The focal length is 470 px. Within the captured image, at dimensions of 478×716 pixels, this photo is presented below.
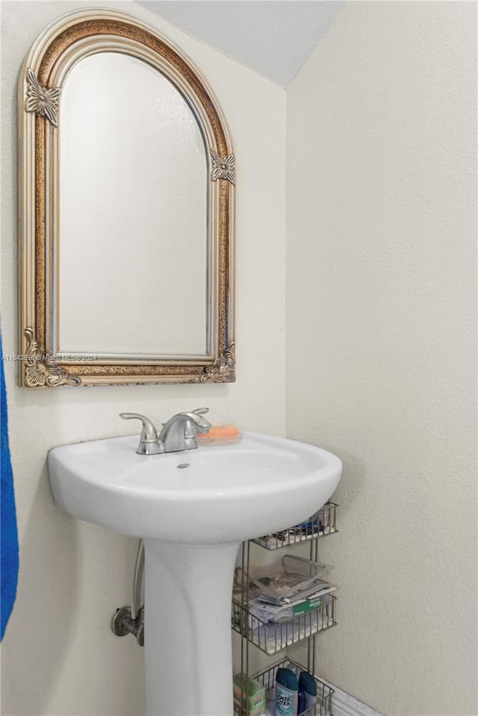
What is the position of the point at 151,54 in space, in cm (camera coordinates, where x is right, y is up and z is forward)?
(-22, 76, 117)

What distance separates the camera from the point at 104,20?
1084 millimetres

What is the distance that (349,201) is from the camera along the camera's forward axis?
1.30 m

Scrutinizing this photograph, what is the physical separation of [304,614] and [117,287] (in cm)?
99

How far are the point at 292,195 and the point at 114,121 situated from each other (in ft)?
1.93

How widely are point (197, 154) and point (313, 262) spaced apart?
0.45 metres

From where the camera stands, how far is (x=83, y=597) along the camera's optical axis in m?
1.06

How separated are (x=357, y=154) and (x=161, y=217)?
0.57 metres

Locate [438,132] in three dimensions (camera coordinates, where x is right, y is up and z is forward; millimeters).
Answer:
(472, 535, 1106)

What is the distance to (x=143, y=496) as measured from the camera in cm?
75

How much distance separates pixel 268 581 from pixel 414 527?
1.39 feet

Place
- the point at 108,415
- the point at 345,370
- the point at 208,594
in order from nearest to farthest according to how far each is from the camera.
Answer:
the point at 208,594, the point at 108,415, the point at 345,370

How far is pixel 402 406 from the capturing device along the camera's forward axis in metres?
1.18

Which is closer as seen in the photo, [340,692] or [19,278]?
[19,278]

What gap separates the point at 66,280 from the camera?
1044 millimetres

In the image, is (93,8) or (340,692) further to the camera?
(340,692)

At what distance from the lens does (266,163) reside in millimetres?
1450

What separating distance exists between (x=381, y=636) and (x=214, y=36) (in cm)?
168

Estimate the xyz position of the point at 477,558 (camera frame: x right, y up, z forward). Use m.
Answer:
(0.53, -0.45, 1.04)

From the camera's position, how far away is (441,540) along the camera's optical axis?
3.61 ft

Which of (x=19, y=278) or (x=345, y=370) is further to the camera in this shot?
(x=345, y=370)

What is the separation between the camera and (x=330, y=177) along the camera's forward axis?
136 centimetres

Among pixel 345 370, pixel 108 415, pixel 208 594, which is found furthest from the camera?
pixel 345 370
